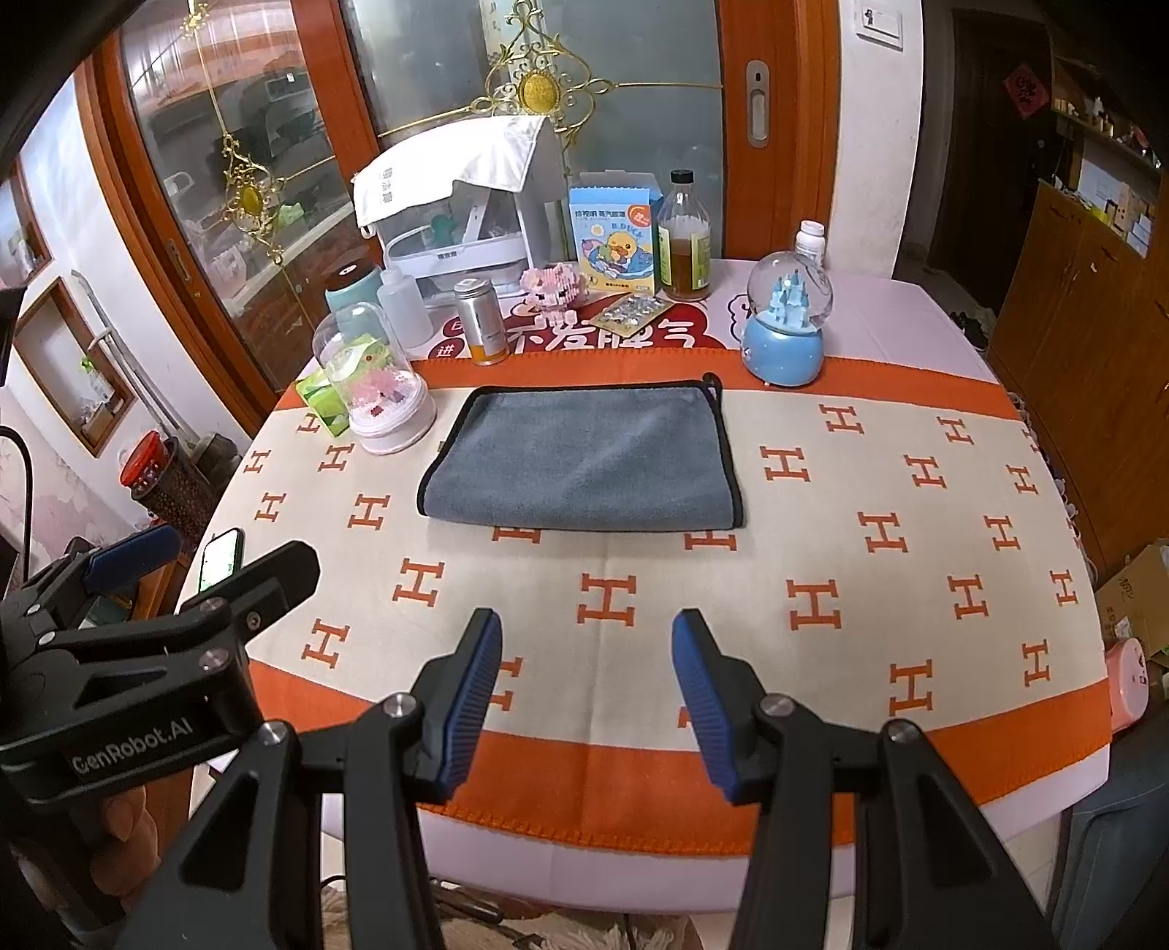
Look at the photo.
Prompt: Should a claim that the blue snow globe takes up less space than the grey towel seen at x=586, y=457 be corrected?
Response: No

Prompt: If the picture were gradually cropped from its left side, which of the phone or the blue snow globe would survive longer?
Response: The blue snow globe

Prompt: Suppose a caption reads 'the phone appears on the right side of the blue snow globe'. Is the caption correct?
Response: No

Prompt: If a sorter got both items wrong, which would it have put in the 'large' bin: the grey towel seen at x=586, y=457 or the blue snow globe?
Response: The blue snow globe

